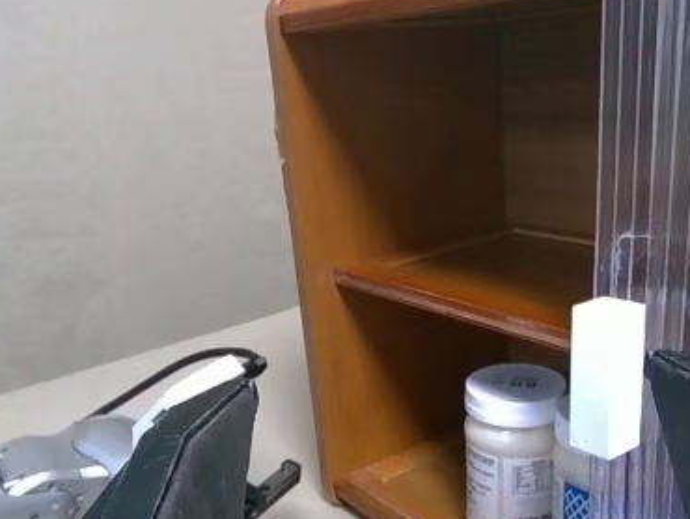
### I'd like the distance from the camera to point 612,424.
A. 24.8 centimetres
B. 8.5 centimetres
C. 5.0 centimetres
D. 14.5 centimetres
A. 24.8 centimetres

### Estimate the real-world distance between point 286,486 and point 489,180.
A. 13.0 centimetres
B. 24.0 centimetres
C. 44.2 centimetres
B. 24.0 centimetres

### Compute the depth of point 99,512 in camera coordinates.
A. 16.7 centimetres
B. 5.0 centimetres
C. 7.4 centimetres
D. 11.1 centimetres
C. 7.4 centimetres

